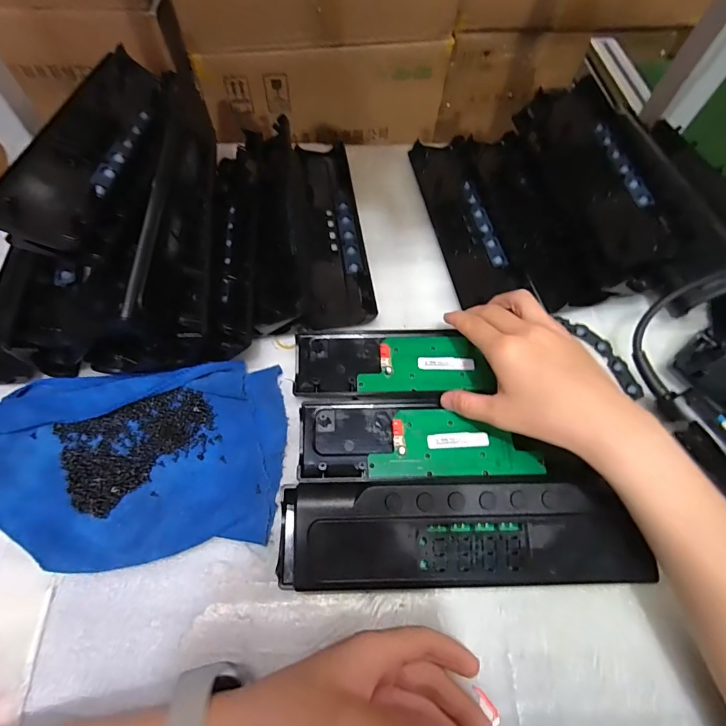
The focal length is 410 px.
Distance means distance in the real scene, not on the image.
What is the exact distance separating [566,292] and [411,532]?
267 mm

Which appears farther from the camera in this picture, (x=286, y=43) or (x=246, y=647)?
(x=286, y=43)

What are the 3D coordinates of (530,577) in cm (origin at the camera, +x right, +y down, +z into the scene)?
(11.2, 14.3, 29.4)

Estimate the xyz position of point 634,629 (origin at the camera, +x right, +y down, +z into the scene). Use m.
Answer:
(0.185, 0.181, 0.303)

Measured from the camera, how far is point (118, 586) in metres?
0.30

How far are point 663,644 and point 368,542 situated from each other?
8.42 inches

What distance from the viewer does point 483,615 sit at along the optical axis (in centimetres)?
30.2

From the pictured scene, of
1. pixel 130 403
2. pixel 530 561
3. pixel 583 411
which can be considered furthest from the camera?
pixel 130 403

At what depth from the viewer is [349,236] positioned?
17.20 inches

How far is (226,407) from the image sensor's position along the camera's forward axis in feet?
1.14

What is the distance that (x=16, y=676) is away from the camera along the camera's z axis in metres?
0.27

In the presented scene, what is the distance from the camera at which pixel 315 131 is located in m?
0.98

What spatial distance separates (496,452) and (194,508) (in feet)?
0.78

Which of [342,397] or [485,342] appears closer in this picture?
[485,342]

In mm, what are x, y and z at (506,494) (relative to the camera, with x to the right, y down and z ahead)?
(100, 92, 303)

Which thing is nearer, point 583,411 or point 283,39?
point 583,411

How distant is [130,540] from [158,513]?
0.03 meters

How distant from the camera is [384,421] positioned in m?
0.36

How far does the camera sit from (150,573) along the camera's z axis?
11.95 inches

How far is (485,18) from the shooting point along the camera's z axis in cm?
82.4

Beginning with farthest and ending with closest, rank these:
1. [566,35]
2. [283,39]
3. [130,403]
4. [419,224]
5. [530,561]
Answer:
[566,35]
[283,39]
[419,224]
[130,403]
[530,561]

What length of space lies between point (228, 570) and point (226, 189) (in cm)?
36.6

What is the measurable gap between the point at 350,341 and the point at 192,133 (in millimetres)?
243
